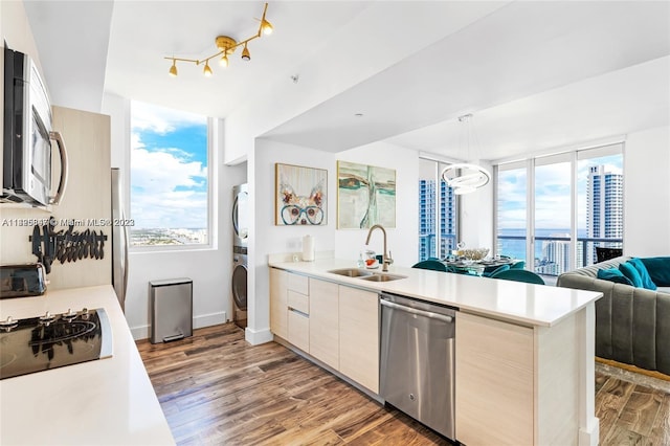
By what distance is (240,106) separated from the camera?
368cm

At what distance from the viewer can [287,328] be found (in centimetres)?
320

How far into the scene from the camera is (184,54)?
8.42 feet

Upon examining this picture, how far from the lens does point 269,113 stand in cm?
311

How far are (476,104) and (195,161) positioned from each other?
326cm

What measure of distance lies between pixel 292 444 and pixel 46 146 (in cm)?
192

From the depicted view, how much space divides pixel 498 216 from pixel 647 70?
4.10 metres

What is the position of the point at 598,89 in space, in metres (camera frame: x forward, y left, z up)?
(3.37, -2.78, 1.41)

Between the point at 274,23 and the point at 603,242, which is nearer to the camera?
the point at 274,23

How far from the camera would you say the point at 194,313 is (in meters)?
3.89

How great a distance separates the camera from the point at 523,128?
4613mm

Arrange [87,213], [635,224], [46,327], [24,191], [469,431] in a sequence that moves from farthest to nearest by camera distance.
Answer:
[635,224], [87,213], [469,431], [46,327], [24,191]

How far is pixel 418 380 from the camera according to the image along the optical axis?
6.34ft

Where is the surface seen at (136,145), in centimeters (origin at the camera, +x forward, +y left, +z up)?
(360, 224, 88)

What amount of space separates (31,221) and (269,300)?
2.15 metres

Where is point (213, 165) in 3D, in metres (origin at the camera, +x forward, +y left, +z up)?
(4.17, 1.59, 0.75)

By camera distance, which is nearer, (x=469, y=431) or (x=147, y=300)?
(x=469, y=431)

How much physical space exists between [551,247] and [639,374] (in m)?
3.81

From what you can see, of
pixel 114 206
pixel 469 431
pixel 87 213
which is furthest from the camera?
pixel 114 206

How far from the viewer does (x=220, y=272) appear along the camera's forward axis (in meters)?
4.11

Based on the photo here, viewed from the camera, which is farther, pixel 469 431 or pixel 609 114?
pixel 609 114

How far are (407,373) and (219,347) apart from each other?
216 centimetres

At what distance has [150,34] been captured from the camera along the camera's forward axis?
7.53 ft
